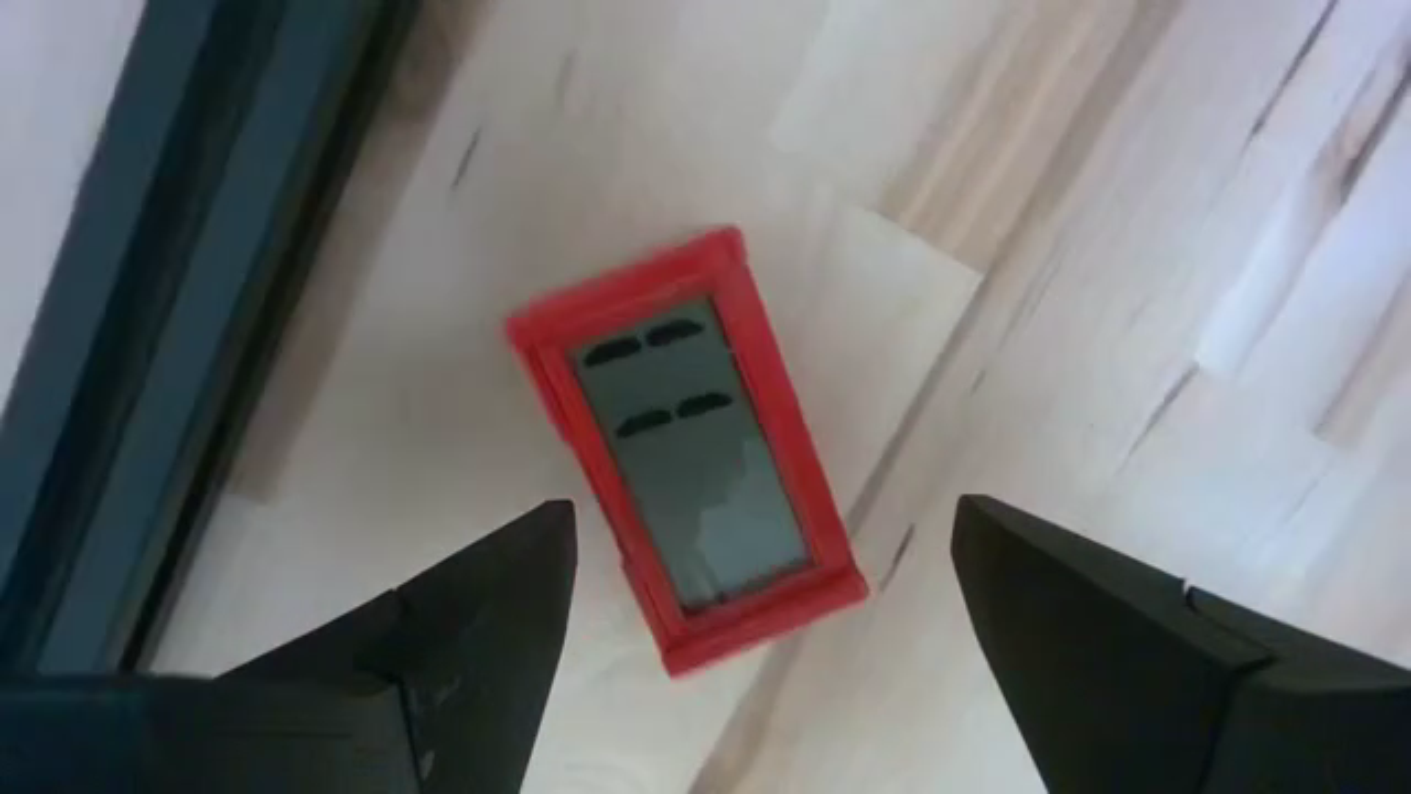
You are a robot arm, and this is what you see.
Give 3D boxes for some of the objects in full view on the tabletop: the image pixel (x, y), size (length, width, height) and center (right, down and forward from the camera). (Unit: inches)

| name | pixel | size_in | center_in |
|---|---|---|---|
| red rectangular device | [664, 376] | [2.3, 1.3, 0.6] | [-0.1, 0.3, 4.3] |

